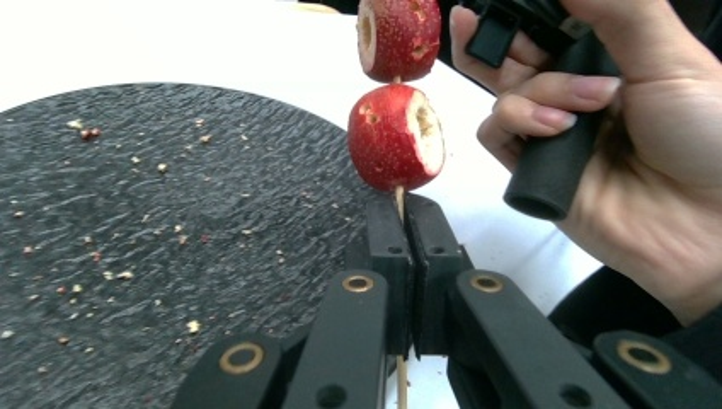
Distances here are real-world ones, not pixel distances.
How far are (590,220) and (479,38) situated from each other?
0.291 feet

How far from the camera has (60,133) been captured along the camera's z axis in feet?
0.57

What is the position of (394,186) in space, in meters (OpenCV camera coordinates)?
(0.010, -0.005, 0.107)

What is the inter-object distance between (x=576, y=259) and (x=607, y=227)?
14.6 centimetres

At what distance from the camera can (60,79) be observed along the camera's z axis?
0.23 metres

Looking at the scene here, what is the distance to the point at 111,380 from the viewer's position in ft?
0.36

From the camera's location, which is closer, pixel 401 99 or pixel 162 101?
pixel 401 99

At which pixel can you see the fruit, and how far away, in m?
(395,138), 0.095 m

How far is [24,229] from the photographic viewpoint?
5.43 inches

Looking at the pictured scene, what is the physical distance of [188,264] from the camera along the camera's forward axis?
0.15m

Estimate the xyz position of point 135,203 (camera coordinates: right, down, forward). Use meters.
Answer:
(-0.102, 0.000, 0.166)

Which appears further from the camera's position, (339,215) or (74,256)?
(339,215)

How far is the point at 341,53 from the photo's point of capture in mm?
423

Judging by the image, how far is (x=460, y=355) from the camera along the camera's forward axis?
0.239ft

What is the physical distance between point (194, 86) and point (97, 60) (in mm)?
93

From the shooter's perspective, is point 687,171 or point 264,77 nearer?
point 687,171

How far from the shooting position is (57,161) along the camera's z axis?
6.45 inches

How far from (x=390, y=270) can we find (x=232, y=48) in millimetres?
332
